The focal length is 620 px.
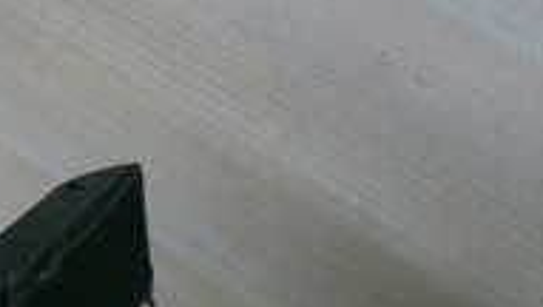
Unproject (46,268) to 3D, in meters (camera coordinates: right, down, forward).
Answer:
(-0.024, 0.013, 0.071)

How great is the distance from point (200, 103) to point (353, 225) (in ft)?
0.151

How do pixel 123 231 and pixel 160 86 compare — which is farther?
pixel 160 86

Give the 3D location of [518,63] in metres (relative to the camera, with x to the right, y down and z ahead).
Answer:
(0.058, -0.021, 0.138)

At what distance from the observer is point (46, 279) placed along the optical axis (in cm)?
7.0

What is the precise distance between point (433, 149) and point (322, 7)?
0.143ft

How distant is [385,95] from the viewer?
0.465ft

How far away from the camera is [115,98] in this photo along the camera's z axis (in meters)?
0.152

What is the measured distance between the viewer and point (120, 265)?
8.8 cm

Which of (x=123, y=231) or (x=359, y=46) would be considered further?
(x=359, y=46)

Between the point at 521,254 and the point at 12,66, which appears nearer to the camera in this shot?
the point at 521,254

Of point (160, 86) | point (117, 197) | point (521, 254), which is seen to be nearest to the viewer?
point (117, 197)

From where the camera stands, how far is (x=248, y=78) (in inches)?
5.81

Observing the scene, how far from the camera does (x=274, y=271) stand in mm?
137

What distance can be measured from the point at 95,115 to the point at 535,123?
0.102m

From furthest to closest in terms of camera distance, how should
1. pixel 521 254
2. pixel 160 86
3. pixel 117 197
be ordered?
pixel 160 86, pixel 521 254, pixel 117 197

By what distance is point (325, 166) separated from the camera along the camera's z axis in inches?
5.52

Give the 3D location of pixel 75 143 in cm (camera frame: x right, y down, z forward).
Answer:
(-4.5, -0.2, 15.0)

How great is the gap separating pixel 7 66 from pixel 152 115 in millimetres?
39

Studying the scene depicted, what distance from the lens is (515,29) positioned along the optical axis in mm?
140

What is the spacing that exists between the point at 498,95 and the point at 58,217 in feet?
0.327

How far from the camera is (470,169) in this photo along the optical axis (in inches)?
5.31

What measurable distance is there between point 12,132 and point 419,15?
0.100 m
